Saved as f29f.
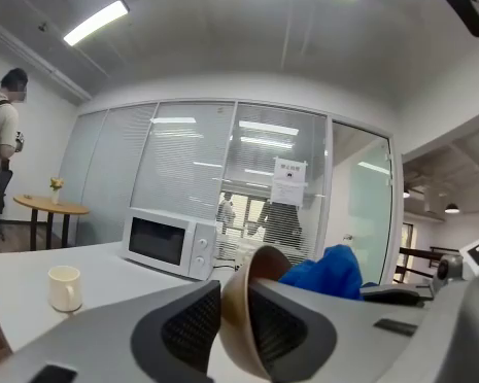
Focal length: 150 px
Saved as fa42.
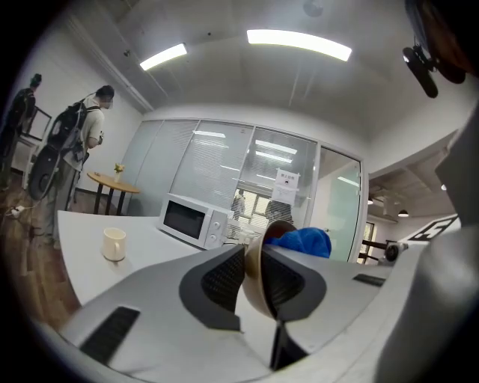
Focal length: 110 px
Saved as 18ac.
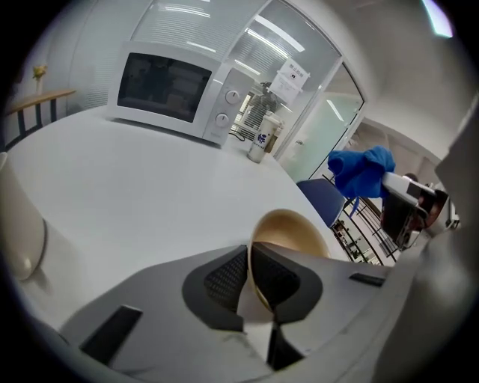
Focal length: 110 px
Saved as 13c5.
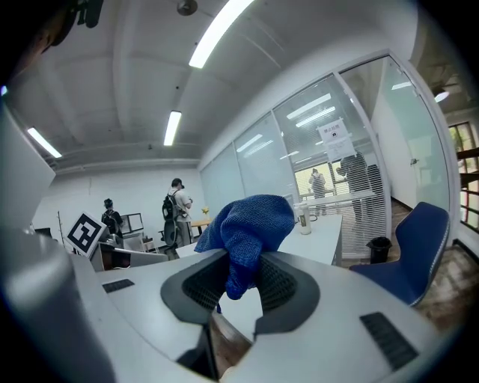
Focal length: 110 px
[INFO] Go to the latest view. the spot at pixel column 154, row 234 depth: 2.56 metres
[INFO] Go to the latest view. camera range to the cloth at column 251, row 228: 0.09 metres
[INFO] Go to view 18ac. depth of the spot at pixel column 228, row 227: 0.17 metres
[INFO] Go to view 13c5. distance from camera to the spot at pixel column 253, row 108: 1.82 metres
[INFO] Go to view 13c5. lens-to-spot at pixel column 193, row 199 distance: 3.51 metres
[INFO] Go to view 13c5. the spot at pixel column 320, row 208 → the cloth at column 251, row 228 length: 1.54 metres
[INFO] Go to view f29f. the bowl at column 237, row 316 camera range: 0.09 metres
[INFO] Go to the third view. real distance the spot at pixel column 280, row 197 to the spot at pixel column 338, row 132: 2.11 metres
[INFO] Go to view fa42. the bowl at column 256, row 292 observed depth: 0.08 metres
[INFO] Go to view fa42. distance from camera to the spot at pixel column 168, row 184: 1.65 metres
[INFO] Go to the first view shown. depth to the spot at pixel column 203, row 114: 1.72 metres
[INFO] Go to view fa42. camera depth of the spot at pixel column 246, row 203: 1.51 metres
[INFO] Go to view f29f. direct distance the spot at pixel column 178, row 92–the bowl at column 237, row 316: 2.33 metres
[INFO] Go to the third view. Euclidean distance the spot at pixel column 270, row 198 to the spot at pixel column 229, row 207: 0.14 metres
